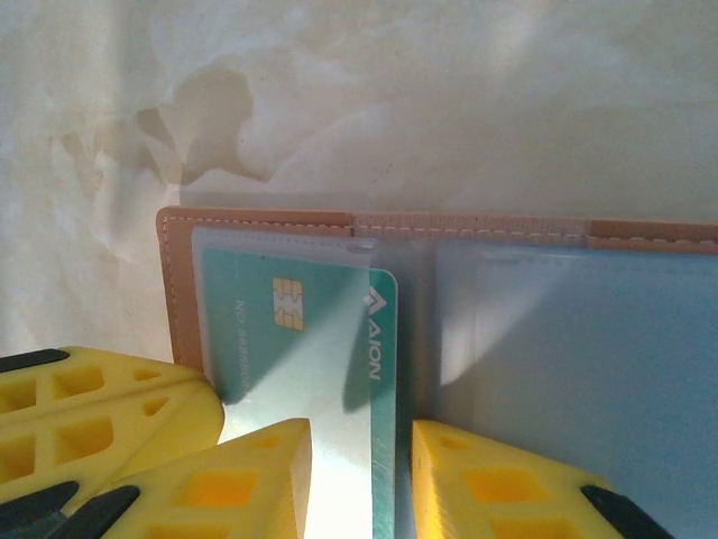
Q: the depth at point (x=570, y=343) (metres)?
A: 0.077
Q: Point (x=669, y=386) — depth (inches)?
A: 2.8
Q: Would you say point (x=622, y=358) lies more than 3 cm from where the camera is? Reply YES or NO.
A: YES
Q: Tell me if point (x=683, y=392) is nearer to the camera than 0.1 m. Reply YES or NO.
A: YES
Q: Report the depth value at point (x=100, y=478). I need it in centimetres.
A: 8.1
